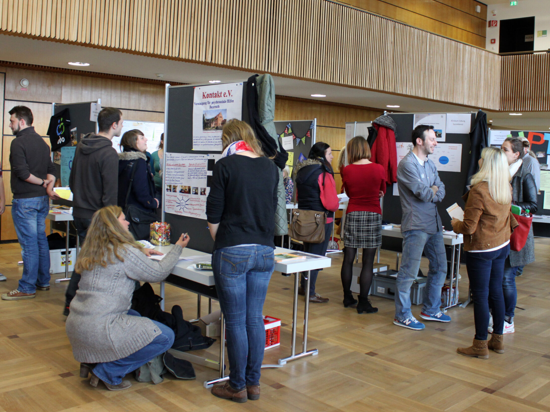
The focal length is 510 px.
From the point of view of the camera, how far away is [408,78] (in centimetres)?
953

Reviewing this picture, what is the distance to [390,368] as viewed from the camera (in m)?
3.31

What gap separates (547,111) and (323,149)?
8.31 metres

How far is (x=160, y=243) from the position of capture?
137 inches

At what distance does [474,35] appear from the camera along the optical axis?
13.7 meters

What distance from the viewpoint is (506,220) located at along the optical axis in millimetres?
3480

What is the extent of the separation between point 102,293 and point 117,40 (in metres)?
4.15

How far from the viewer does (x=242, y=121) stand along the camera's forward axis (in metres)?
2.84

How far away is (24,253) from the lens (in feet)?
15.0

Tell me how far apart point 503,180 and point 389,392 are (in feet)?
5.12

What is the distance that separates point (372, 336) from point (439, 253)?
36.2 inches

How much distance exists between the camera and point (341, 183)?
12.4 metres

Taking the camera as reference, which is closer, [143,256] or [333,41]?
[143,256]

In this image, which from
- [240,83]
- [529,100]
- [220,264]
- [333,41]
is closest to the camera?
[220,264]

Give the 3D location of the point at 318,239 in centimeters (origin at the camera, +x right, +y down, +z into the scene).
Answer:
(39, 30, 462)

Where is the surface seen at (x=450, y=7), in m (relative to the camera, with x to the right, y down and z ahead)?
(4.40, -4.98, 12.91)

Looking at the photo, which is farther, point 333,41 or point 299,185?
point 333,41

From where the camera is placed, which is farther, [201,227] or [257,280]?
[201,227]

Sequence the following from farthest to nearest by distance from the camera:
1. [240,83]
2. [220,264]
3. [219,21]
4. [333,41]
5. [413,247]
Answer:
[333,41] > [219,21] > [413,247] > [240,83] > [220,264]

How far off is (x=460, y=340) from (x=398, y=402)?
4.42 feet

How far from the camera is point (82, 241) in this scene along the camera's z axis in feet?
12.6

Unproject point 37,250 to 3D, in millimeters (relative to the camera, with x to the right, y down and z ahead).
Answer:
(-2181, 412, 4623)

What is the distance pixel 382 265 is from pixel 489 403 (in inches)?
109
